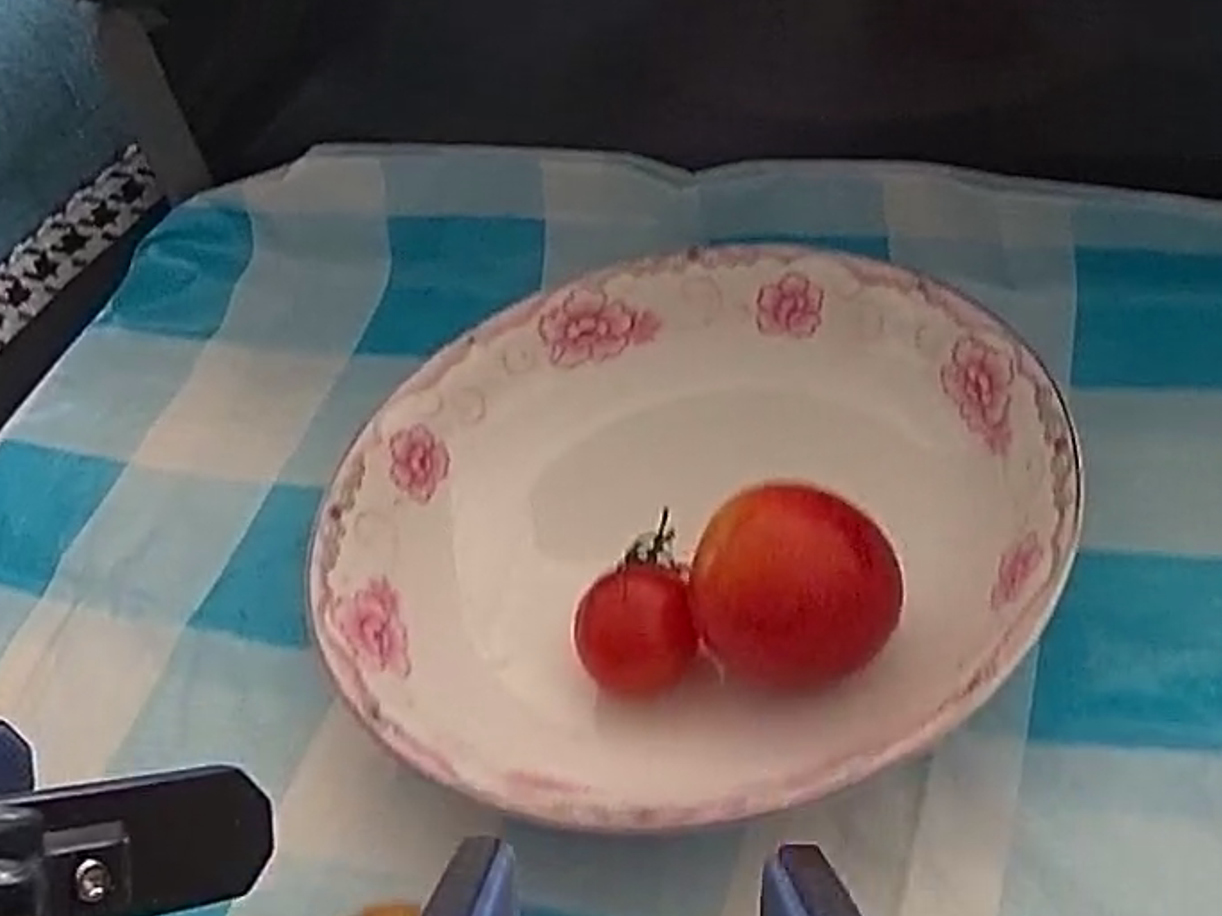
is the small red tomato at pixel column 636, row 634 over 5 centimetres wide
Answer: Nope
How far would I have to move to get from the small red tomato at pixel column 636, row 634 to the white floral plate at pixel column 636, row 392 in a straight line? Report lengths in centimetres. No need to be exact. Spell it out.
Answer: Ten centimetres
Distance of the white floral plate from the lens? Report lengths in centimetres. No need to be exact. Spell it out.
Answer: Thirty-seven centimetres
